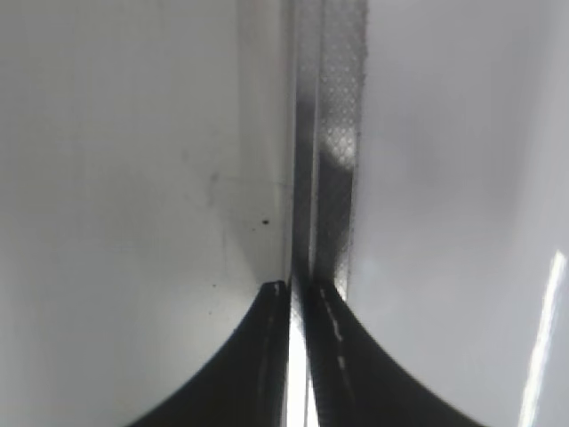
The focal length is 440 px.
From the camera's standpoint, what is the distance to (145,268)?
11.9 cm

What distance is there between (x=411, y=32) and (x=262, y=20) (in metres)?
0.034

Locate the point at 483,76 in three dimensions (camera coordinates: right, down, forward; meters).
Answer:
(0.048, -0.029, 0.106)

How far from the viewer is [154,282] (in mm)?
120

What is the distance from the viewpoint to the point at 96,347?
0.121m

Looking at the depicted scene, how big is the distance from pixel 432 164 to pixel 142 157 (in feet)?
0.239

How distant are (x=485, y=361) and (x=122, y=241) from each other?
0.112 metres

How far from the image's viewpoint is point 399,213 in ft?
0.379

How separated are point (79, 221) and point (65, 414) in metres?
0.060

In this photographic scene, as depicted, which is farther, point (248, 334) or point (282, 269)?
point (282, 269)

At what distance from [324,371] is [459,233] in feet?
0.189

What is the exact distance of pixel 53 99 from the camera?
9.9 cm

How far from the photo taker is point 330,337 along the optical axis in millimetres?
87

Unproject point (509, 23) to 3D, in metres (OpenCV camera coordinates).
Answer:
(0.052, -0.041, 0.102)

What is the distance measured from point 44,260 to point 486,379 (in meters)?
0.132

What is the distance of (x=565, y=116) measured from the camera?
10.9 cm

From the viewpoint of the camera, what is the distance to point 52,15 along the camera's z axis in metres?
0.094

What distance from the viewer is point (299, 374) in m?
0.125

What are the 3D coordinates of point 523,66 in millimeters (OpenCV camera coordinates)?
(57, -32, 105)
